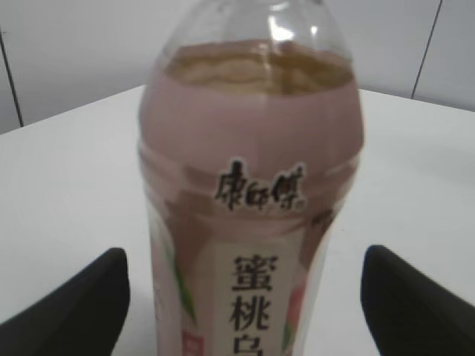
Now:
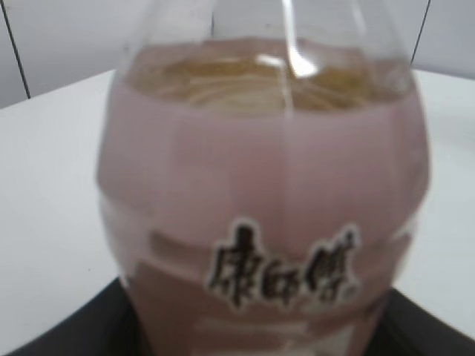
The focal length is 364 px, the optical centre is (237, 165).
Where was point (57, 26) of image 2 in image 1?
[54, 52]
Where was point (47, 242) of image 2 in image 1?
[30, 291]
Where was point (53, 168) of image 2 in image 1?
[42, 204]
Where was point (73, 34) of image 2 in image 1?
[70, 61]
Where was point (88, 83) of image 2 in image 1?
[84, 111]
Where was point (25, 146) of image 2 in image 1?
[14, 179]
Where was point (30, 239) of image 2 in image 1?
[12, 288]
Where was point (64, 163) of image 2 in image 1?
[55, 198]
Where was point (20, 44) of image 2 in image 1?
[15, 71]
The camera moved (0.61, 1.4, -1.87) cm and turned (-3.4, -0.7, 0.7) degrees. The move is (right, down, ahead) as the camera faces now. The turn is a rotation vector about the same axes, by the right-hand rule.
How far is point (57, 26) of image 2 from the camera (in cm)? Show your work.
In image 1: (54, 52)
Lens distortion: small
Without the rotation = (54, 52) rotated by (3.4, 0.7, -0.7) degrees = (54, 31)
Parallax in y = 31 - 26 = 5 px, too small to triangulate
Estimated depth ≈ 52.5 cm
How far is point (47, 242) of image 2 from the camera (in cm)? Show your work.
In image 1: (30, 291)
Lens distortion: small
Without the rotation = (30, 291) rotated by (3.4, 0.7, -0.7) degrees = (41, 269)
Parallax in y = 269 - 242 = 27 px
Pixels from centre = 269 - 165 = 104 px
Depth = (focal length · move down - pixels from centre · move ahead) / parallax = (364 · 1.4 - 104 · (-1.87)) / 27 = (509.6 - (-194.48)) / 27 = 704.08 / 27 = 26.1 cm
